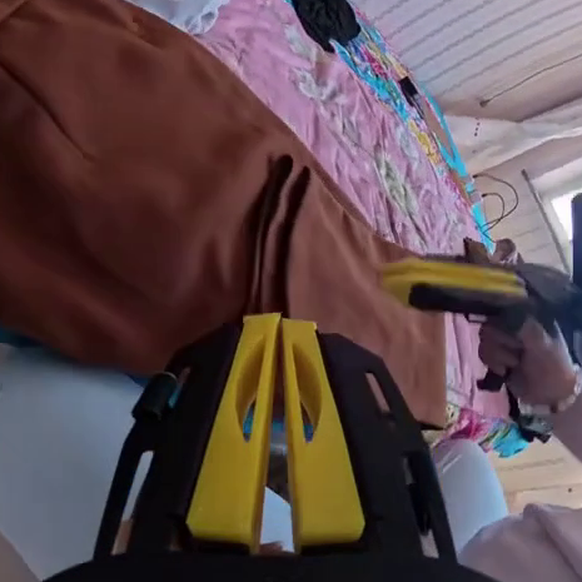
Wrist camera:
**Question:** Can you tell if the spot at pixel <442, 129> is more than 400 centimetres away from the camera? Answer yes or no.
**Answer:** no

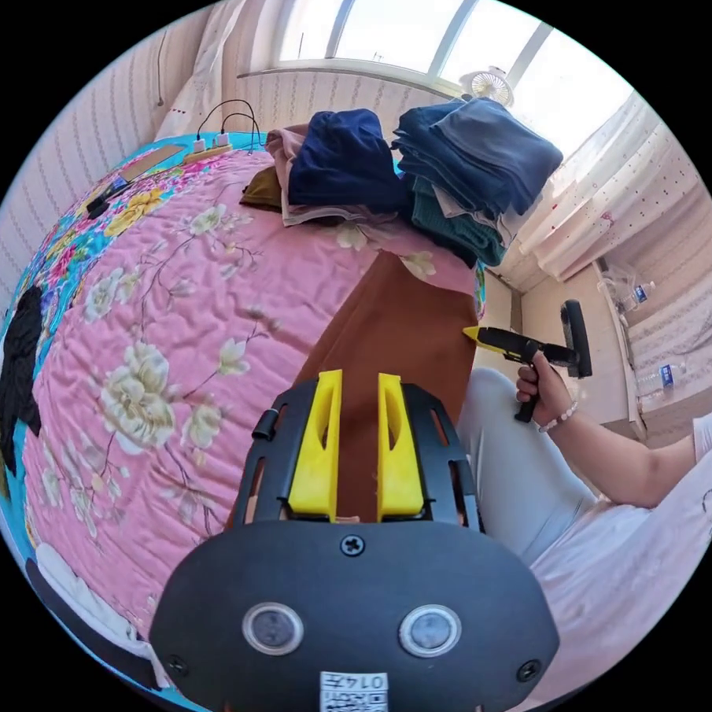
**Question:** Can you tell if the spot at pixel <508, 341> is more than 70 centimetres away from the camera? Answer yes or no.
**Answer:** no

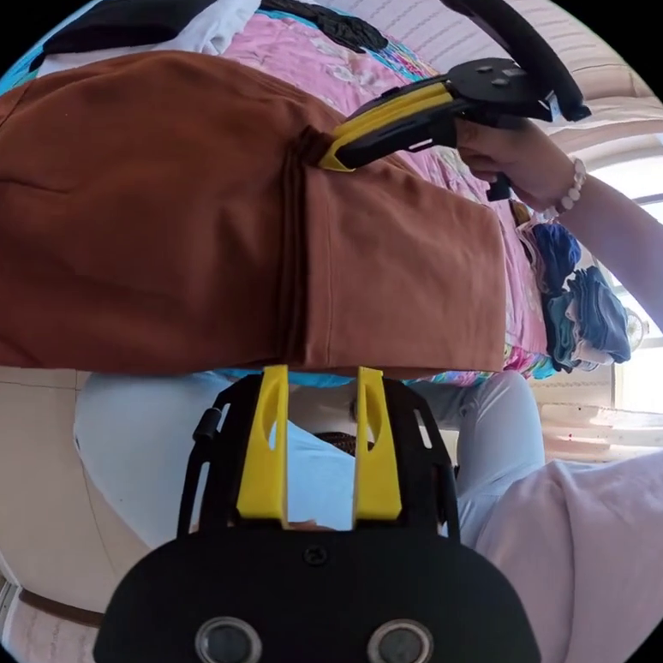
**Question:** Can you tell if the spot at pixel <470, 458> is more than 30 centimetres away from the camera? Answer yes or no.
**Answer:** yes

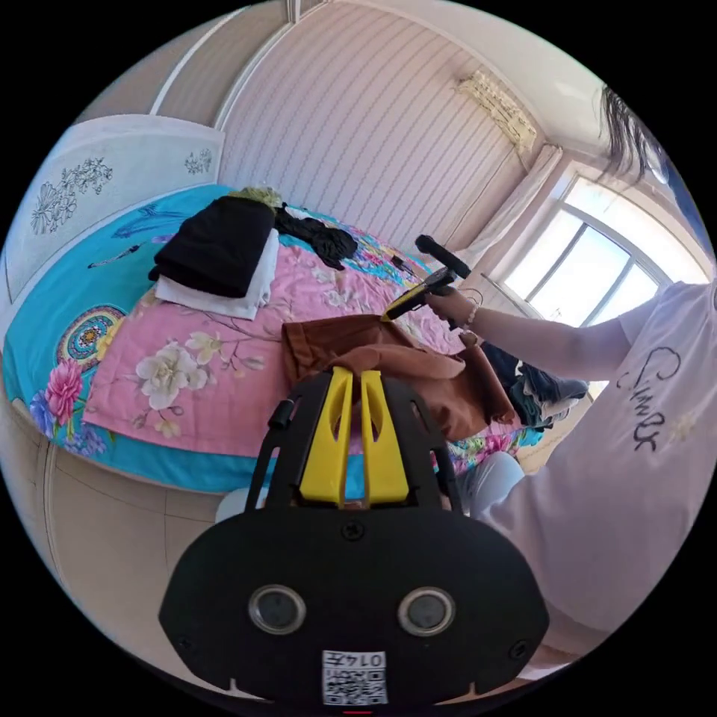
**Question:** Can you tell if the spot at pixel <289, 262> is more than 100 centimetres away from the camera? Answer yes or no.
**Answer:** no

